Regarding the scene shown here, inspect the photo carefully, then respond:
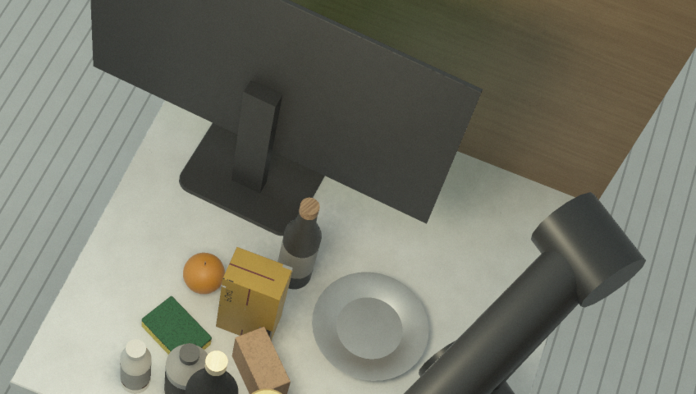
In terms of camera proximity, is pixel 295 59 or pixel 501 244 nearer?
pixel 295 59

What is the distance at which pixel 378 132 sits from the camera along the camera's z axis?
1981mm

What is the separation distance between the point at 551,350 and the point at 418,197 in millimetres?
996

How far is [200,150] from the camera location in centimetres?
225.4

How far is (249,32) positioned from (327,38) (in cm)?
13.6

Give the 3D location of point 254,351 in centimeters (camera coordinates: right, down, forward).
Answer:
(-14.6, 24.0, 201.2)

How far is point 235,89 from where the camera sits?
2056mm

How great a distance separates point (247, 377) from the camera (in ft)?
6.662

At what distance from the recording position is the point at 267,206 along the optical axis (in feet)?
7.278

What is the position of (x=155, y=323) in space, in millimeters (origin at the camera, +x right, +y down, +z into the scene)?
(-306, 202, 2064)

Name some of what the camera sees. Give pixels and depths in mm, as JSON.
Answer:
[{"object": "box", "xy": [259, 362], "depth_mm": 2005}, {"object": "monitor", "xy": [288, 103], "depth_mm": 2022}]

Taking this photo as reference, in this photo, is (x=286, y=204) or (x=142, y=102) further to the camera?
(x=142, y=102)

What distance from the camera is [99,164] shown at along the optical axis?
9.874 feet

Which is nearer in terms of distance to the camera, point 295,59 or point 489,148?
point 295,59

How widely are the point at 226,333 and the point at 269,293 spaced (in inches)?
7.37

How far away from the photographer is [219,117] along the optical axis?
214.3 cm

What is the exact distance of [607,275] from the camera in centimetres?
167.4

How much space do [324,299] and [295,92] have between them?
0.365 metres
